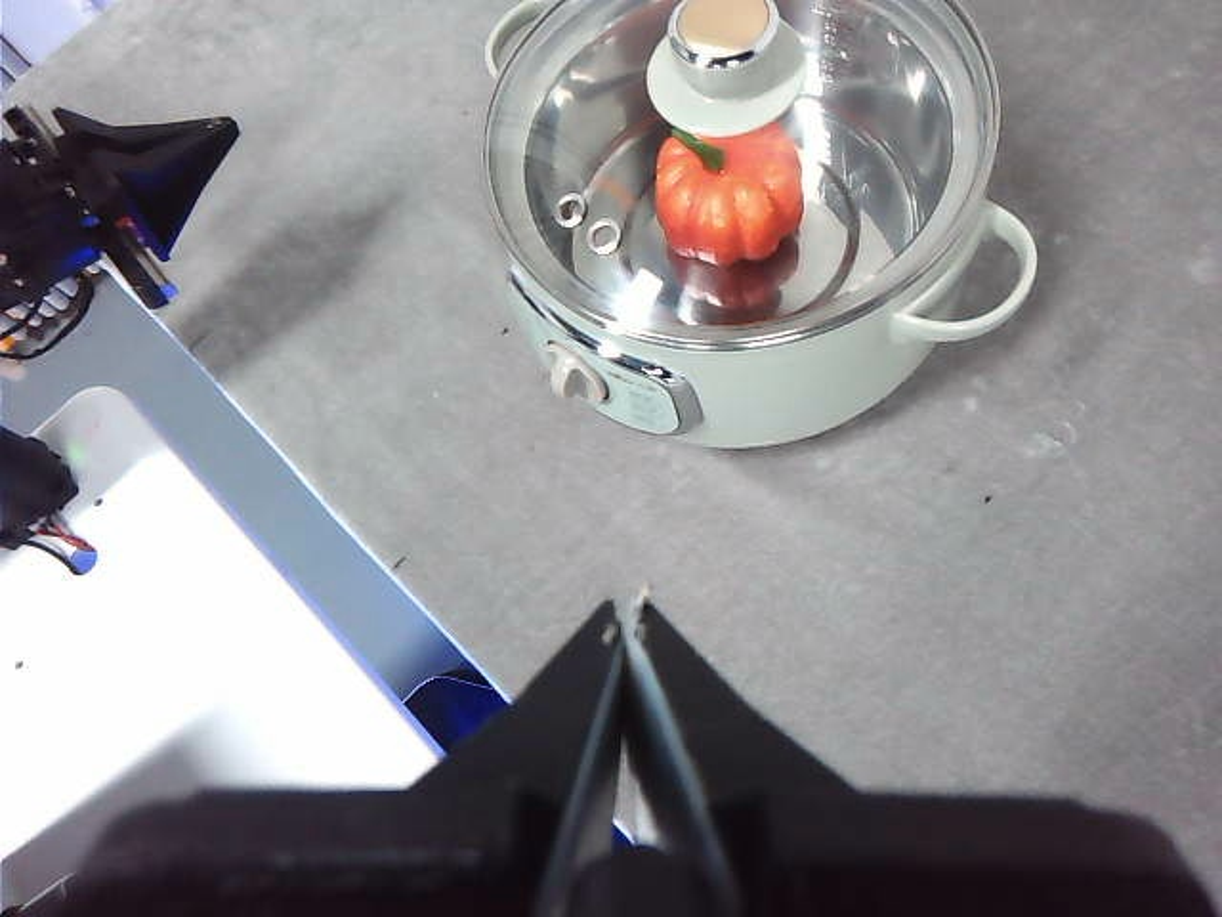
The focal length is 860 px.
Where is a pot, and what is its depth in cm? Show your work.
Pixel: (802, 383)
Edges: (497, 225), (1026, 225)
Apparent size = 1026 − 497 = 529 px
Actual size ≈ 24.0 cm
Depth = focal length × actual size / apparent size = 860 × 24.0 / 529 = 39.0 cm
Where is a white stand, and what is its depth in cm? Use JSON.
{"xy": [153, 631], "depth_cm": 53.6}
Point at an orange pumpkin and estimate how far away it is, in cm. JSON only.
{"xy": [732, 195], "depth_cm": 42.1}
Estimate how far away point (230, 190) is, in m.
0.622
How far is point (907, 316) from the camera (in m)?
0.375
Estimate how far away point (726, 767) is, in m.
0.083
